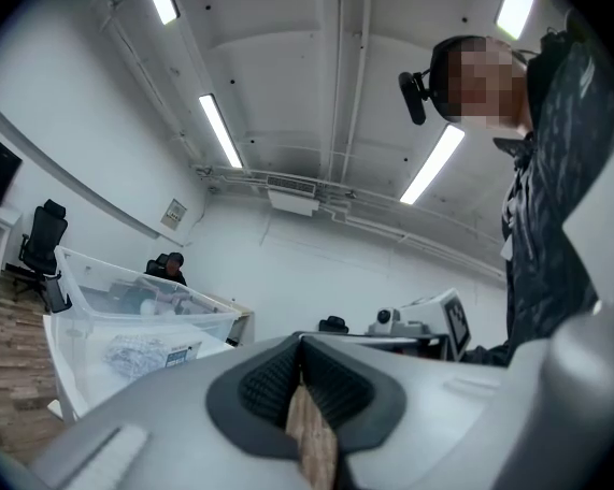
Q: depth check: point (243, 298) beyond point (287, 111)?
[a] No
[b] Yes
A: [b]
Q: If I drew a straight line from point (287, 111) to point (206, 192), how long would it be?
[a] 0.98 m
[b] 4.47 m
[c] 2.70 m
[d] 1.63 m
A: [c]
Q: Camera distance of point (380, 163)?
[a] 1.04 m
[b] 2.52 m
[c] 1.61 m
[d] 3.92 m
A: [b]
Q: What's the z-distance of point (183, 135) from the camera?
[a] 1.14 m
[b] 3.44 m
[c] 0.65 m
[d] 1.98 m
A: [d]
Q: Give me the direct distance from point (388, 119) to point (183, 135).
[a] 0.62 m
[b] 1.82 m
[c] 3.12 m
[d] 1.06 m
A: [c]
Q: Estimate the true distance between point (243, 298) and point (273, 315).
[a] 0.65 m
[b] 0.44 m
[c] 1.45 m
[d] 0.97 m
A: [a]
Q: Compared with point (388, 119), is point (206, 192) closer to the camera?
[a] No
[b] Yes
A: [a]
